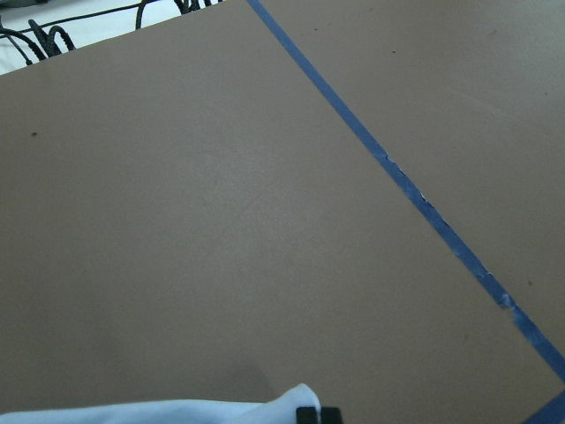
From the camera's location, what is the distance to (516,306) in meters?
0.240

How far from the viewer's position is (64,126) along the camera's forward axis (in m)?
0.309

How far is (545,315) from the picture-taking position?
0.778 feet

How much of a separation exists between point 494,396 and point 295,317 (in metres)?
0.113

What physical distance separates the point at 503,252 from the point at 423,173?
0.073 meters

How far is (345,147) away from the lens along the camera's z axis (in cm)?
30.0

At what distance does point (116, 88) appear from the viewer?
1.082 feet

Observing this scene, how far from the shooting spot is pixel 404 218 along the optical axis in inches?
10.63

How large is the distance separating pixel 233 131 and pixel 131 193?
0.086 metres

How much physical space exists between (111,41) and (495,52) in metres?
0.337

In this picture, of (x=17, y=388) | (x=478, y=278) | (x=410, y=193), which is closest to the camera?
(x=17, y=388)

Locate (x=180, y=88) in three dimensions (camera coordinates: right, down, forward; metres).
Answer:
(-0.083, -0.099, 0.330)

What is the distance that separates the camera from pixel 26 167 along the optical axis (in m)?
0.289

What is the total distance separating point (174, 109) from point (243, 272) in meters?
0.148

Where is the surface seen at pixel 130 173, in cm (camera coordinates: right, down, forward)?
(-10.8, -2.6, 28.7)

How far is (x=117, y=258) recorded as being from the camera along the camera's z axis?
0.254 m

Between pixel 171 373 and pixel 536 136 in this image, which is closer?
pixel 171 373

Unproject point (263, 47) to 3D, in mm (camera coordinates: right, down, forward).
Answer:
(-18, -143, 356)

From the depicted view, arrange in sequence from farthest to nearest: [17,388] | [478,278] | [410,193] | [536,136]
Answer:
1. [536,136]
2. [410,193]
3. [478,278]
4. [17,388]

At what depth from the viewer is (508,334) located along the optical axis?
0.760 ft

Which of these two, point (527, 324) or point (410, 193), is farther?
point (410, 193)

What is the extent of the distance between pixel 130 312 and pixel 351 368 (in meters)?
0.130
